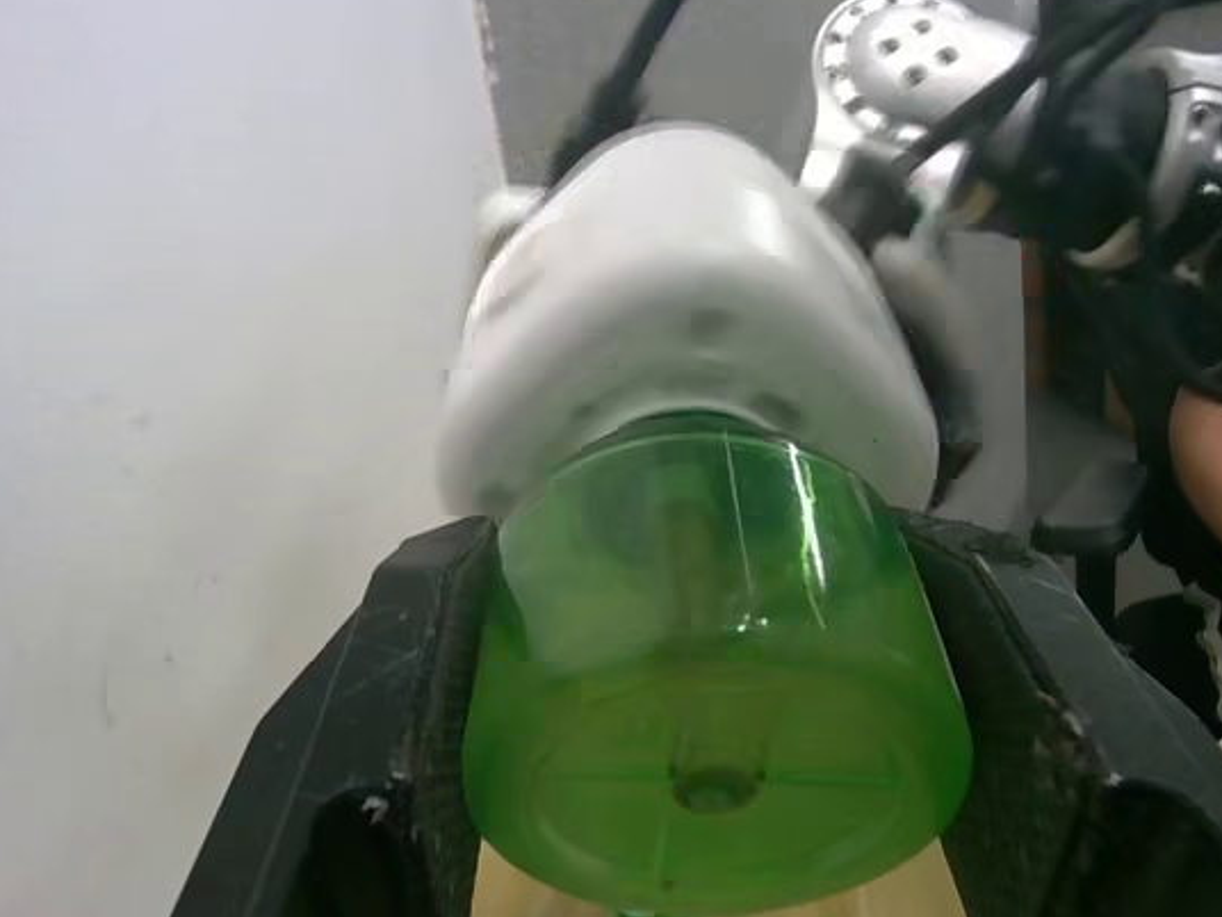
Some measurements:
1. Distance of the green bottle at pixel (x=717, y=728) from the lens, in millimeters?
74mm
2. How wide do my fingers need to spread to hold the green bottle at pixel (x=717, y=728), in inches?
1.5in
